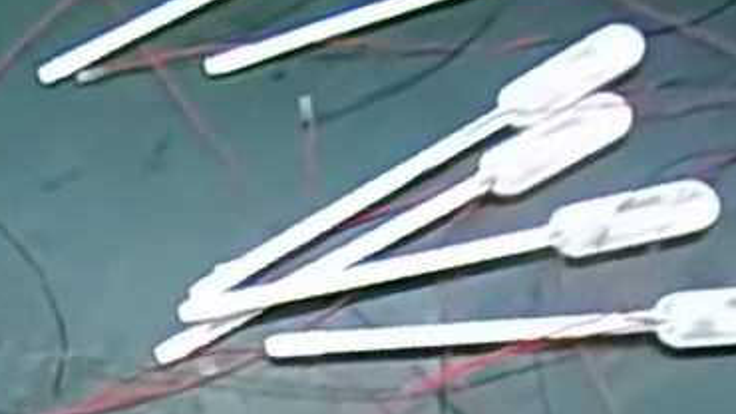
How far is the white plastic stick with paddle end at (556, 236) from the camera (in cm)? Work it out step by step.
Opposite edges: (181, 318), (721, 198)
Actual size ~ 14.8 cm
Size in pixels = sqrt((721 - 181)**2 + (318 - 198)**2) = 553 px
Focal length ~ 1500 px
Distance = focal length * actual size / size in pixels = 1500 * 14.8 / 553 = 40.1 cm
